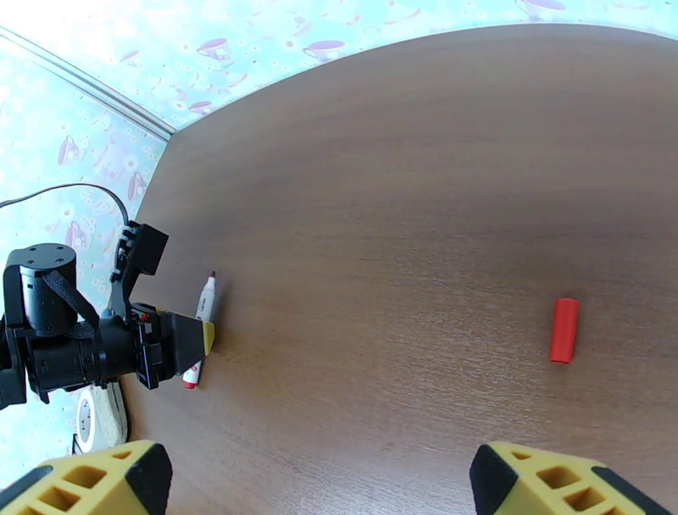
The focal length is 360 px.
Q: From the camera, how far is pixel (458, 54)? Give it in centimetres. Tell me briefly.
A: The camera is 30.2 cm from pixel (458, 54).
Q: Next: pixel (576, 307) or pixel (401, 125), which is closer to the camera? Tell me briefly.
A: The nearer one is pixel (576, 307).
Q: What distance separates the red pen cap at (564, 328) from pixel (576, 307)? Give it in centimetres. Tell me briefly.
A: Just about 1.5 cm.
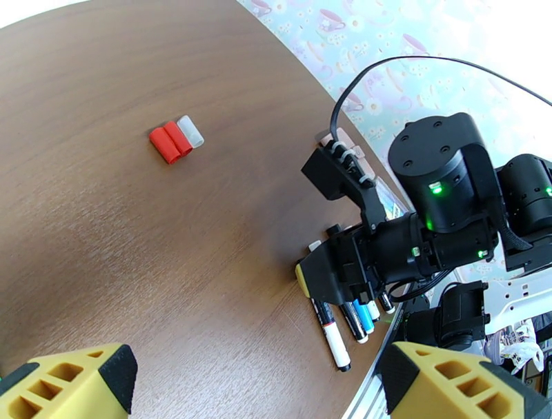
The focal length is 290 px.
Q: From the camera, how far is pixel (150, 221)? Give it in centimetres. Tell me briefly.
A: The camera is 24.8 cm from pixel (150, 221).
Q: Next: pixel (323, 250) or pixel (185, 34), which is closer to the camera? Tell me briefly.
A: The nearer one is pixel (323, 250).
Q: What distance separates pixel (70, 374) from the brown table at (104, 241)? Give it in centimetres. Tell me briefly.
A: Just about 17.3 cm.
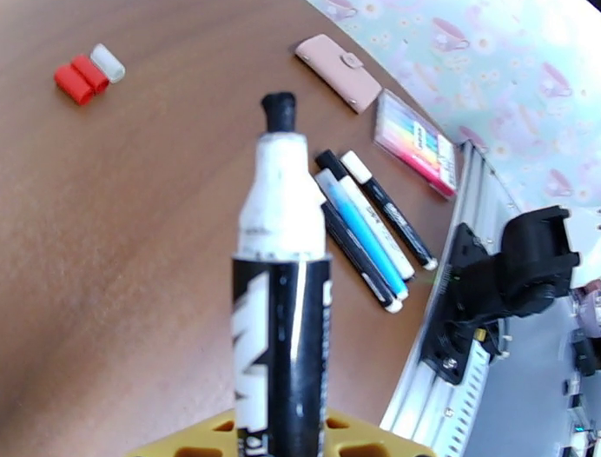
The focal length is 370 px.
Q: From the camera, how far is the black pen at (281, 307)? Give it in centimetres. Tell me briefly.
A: The camera is 4.7 cm from the black pen at (281, 307).
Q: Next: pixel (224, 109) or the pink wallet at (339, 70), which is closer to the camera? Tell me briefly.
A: The nearer one is pixel (224, 109).
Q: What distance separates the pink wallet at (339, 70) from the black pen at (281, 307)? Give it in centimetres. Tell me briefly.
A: Just about 40.1 cm.
